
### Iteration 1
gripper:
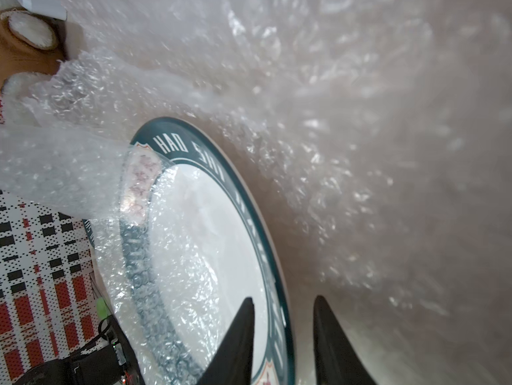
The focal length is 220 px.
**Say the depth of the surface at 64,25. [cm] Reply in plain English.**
It's 39.5 cm away.

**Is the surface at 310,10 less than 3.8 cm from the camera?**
Nope.

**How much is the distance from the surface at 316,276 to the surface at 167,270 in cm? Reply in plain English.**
It's about 15.1 cm.

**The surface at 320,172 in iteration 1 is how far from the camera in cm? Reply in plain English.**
8.7 cm from the camera.

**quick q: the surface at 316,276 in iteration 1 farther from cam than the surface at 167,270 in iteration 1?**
Nope.


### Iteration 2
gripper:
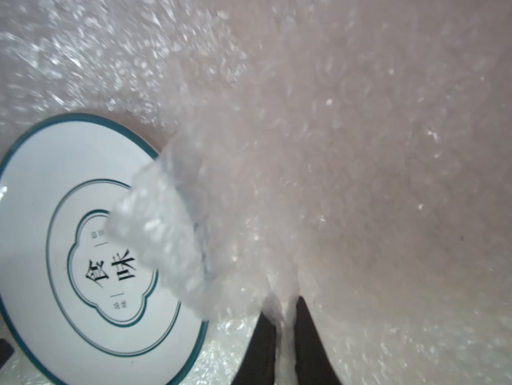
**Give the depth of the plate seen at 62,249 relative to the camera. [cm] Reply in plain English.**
The depth is 17.0 cm.


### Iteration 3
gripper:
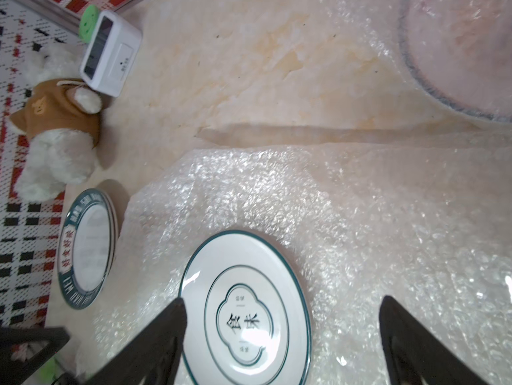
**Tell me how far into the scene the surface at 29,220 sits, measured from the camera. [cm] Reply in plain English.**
That's 62.1 cm.

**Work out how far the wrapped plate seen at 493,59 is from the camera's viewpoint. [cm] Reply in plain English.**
It's 15.8 cm away.

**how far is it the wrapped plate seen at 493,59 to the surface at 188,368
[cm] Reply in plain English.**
About 42.4 cm, straight-line.


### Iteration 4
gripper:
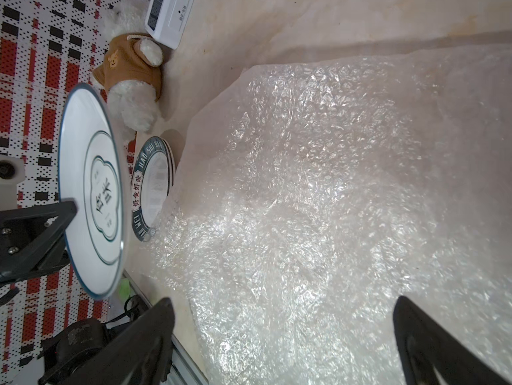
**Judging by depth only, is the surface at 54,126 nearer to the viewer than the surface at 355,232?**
Nope.

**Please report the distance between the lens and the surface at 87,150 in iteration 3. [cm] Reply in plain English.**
Its depth is about 46.3 cm.

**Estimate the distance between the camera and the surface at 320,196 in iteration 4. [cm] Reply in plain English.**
It's about 21.5 cm away.

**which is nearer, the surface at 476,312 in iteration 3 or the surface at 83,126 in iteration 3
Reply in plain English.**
The surface at 476,312 in iteration 3 is the nearer one.

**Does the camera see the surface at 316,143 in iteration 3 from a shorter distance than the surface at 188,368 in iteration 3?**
Yep.

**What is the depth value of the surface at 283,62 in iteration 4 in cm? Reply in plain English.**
The depth is 26.5 cm.

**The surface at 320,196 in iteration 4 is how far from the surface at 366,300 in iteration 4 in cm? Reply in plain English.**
My estimate is 9.3 cm.

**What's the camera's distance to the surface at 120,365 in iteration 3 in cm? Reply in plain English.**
Depth: 6.8 cm.

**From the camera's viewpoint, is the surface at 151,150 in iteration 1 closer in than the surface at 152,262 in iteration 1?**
Yep.

